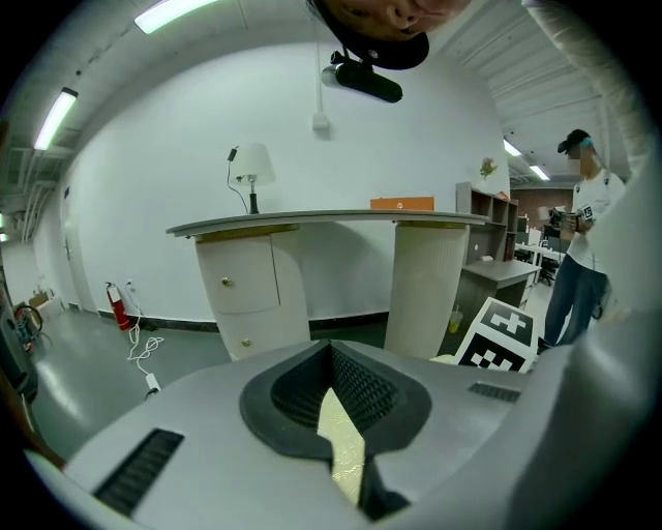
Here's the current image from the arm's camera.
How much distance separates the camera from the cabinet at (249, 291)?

Roughly 0.421 m.

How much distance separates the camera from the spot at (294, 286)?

Roughly 0.532 m.

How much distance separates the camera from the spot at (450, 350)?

Roughly 0.736 m.

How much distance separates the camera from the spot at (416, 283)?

Roughly 0.527 m.

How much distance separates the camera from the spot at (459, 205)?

Roughly 0.900 m.

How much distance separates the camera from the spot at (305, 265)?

Roughly 0.935 m.

